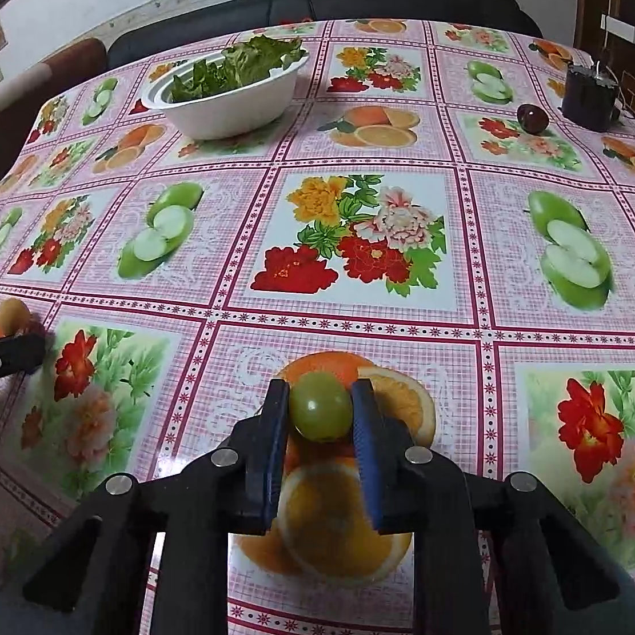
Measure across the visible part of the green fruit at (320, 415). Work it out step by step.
True span ≈ 2.4 cm
Edges: (320, 371), (320, 442)
Span in the image = 442 − 371 = 71 px
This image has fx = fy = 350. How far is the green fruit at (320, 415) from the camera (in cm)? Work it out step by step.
Distance = focal length × true span / span in the image = 350 × 2.4 / 71 = 11.8 cm
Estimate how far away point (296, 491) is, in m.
0.110
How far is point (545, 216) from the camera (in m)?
0.172
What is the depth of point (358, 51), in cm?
32.0
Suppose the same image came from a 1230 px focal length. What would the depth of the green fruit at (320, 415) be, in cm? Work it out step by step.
Distance = focal length × true span / span in the image = 1230 × 2.4 / 71 = 41.6 cm
